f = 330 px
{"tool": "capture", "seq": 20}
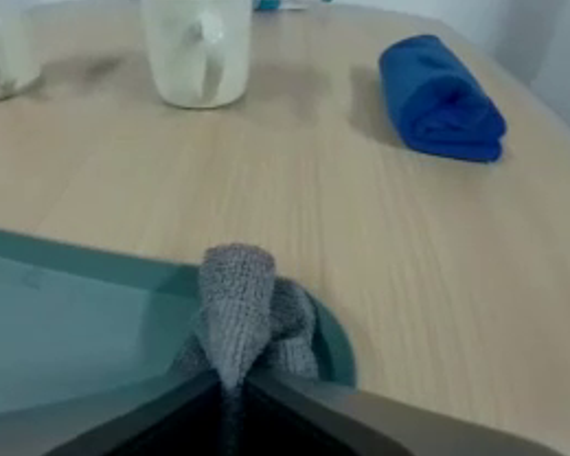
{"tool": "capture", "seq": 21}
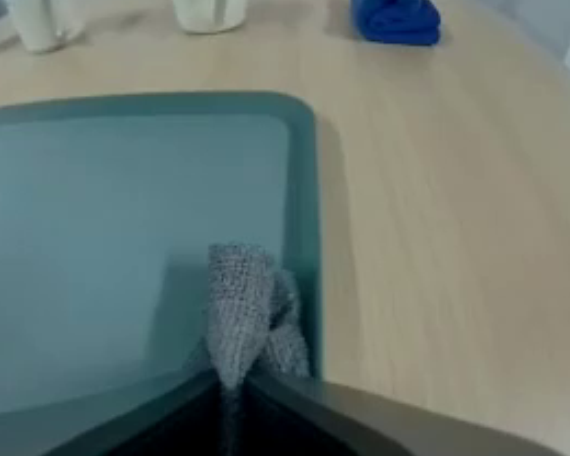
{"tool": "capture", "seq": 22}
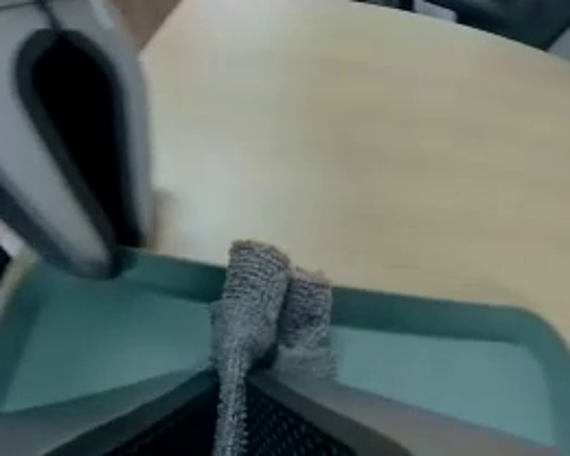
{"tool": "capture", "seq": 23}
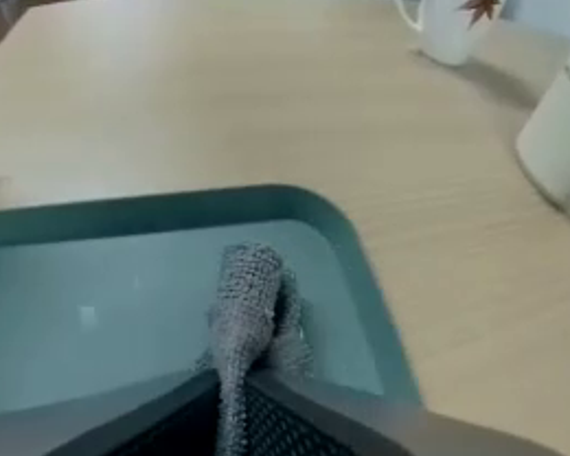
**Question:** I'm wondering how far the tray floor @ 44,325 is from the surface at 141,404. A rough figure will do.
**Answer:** ~0.07 m

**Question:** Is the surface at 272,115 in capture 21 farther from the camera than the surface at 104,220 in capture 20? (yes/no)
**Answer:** yes

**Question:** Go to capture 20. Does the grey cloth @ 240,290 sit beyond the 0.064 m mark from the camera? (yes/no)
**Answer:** yes

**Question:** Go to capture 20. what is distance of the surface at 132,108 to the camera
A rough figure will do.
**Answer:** ~0.24 m

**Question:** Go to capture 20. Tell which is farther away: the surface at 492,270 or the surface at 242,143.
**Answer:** the surface at 242,143

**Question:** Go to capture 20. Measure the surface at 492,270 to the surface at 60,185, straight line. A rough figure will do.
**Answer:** ~0.26 m

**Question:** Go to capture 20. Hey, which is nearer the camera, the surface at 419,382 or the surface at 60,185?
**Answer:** the surface at 419,382

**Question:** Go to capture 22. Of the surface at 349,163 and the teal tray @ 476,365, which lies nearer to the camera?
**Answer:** the teal tray @ 476,365

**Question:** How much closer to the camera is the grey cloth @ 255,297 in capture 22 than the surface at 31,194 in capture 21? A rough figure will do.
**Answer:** 0.06 m

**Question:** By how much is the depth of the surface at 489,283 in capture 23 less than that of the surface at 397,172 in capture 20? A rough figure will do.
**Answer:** 0.06 m

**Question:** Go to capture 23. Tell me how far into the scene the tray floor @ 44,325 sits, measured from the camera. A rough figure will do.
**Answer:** ~0.12 m

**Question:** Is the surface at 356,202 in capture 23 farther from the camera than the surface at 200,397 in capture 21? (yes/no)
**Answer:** yes

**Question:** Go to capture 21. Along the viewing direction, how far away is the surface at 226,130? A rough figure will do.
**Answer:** ~0.21 m

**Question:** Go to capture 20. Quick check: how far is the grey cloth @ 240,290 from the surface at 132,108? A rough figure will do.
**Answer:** ~0.21 m

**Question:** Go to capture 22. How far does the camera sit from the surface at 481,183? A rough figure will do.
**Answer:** ~0.20 m

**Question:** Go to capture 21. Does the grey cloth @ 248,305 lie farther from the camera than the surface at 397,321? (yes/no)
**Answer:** no

